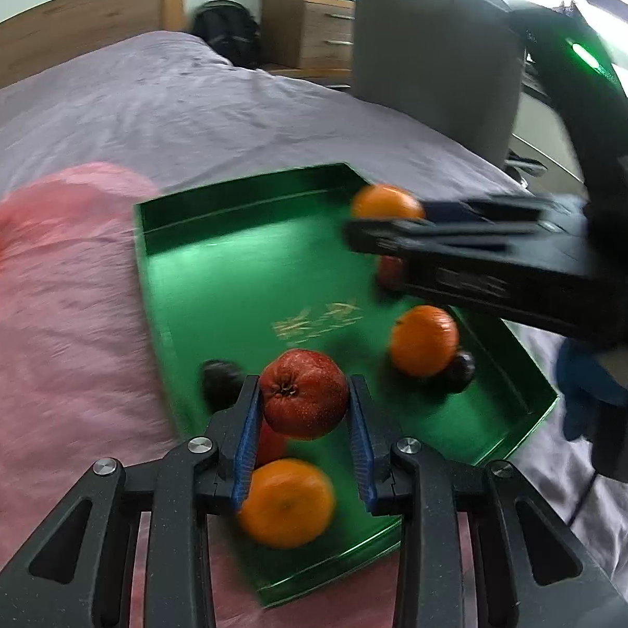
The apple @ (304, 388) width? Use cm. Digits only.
2.9
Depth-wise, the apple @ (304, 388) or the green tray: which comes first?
apple
